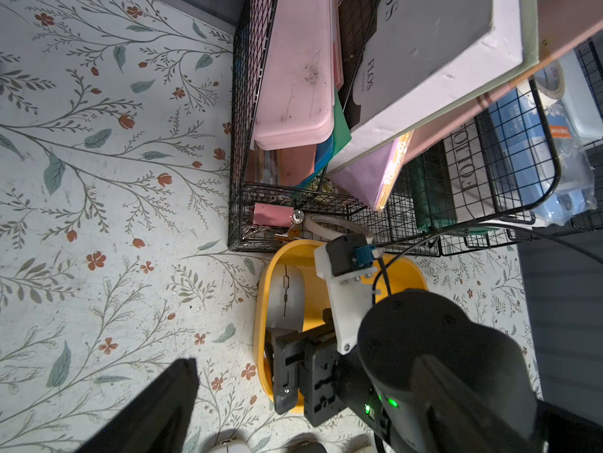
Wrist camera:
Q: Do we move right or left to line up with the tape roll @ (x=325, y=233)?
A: right
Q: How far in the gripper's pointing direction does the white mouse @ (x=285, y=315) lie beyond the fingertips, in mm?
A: 159
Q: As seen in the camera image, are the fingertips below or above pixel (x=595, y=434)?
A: above
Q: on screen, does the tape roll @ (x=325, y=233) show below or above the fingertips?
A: above
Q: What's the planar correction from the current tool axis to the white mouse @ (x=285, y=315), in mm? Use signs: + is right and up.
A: -19, -135
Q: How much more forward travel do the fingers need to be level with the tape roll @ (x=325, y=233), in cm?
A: 19.9
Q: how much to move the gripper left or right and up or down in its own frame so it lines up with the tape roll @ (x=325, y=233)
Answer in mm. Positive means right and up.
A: 29, -54
